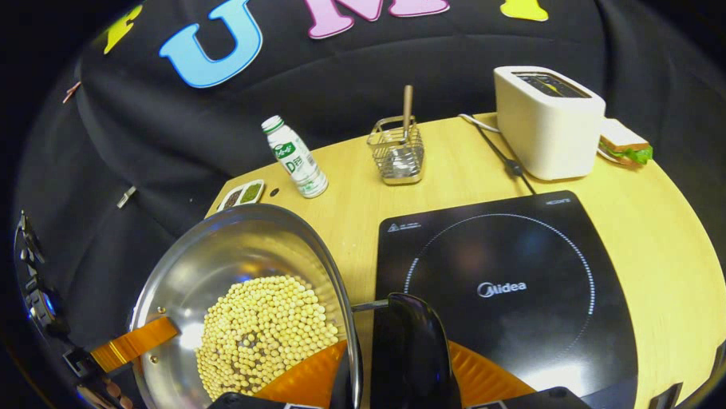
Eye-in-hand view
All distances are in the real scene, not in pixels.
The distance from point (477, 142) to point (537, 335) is 44 cm.
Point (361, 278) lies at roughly 36 cm from the camera.
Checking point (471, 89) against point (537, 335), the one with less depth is point (537, 335).
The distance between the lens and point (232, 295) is 23 cm.
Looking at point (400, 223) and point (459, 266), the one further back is point (400, 223).
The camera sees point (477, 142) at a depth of 49 cm.
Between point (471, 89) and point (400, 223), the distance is 59 cm.
